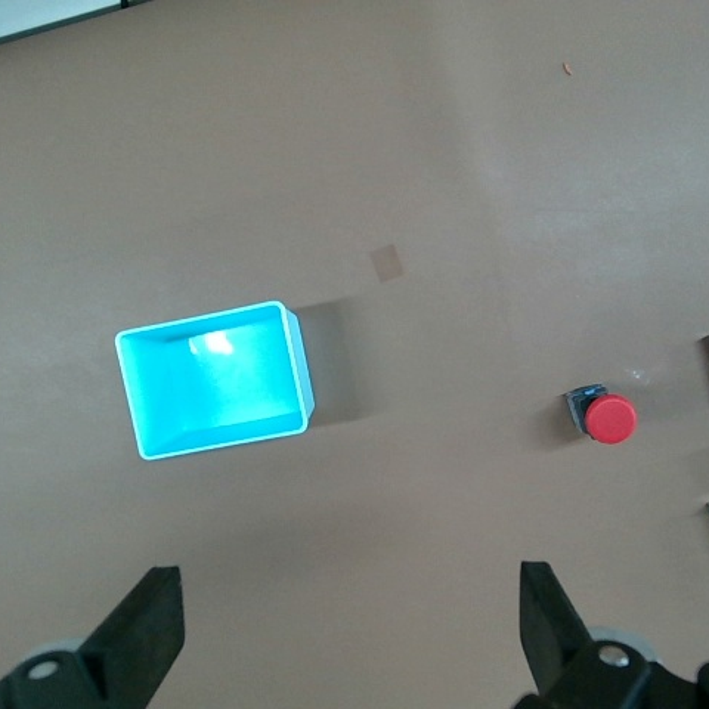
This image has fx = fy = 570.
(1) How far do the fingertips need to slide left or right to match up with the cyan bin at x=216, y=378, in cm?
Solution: 15.1 to the left
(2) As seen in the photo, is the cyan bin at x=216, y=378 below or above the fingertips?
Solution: above
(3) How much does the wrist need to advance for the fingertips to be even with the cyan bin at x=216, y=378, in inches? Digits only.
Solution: 14.5
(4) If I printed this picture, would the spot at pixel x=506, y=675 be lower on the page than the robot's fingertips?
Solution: yes
